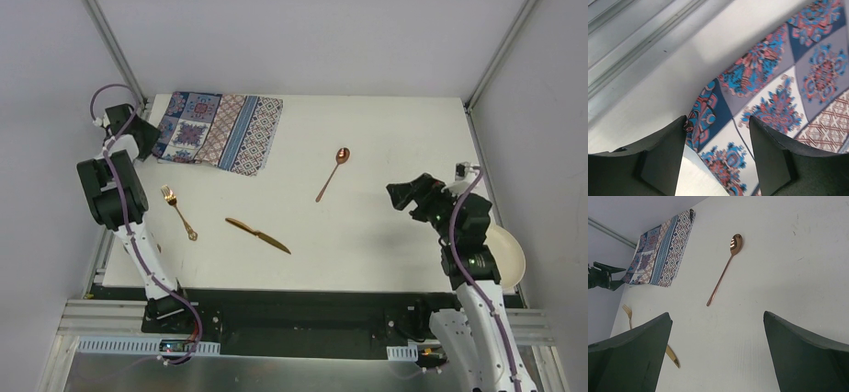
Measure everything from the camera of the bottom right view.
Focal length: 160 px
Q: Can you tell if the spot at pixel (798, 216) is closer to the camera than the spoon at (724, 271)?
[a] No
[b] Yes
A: b
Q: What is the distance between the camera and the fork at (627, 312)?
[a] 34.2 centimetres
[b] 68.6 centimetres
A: b
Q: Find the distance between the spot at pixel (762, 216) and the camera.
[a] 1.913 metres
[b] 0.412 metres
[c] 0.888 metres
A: b
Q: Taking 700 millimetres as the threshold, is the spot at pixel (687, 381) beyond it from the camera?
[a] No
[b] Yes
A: a
